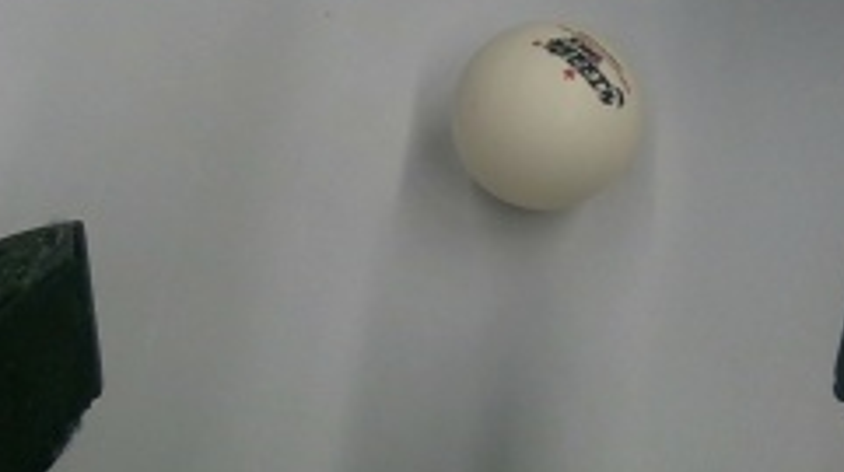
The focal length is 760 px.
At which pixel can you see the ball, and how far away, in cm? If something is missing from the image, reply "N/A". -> <548, 110>, 14.7 cm
